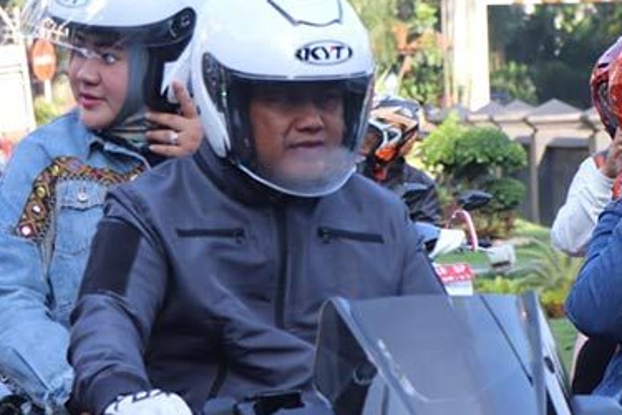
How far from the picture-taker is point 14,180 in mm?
7778

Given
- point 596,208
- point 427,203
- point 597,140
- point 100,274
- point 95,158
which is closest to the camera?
point 100,274

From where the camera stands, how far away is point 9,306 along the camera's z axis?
7479 mm

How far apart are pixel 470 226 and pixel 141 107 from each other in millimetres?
14667

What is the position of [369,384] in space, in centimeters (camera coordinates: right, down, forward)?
(8, 26, 522)

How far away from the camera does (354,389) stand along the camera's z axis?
207 inches

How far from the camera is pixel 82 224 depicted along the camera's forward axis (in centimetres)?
777

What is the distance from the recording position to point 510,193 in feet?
131

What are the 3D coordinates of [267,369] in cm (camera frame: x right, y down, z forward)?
(-8, 29, 652)

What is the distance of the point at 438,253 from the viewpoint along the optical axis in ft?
51.4

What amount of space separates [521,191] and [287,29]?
34.2 meters

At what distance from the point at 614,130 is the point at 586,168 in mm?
1664

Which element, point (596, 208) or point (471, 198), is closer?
point (596, 208)

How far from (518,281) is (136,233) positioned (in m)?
23.4

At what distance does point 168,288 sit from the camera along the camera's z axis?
6593 mm

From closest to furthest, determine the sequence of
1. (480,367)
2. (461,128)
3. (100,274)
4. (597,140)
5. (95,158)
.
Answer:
1. (480,367)
2. (100,274)
3. (95,158)
4. (461,128)
5. (597,140)

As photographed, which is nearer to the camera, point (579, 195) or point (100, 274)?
point (100, 274)

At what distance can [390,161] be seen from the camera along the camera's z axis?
17.4 m

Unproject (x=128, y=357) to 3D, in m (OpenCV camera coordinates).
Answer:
(-0.31, 0.26, 6.16)

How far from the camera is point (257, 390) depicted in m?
6.42

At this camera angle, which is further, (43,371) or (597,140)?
(597,140)

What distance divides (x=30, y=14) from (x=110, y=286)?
1.69m

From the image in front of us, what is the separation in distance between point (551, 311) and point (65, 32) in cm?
2119
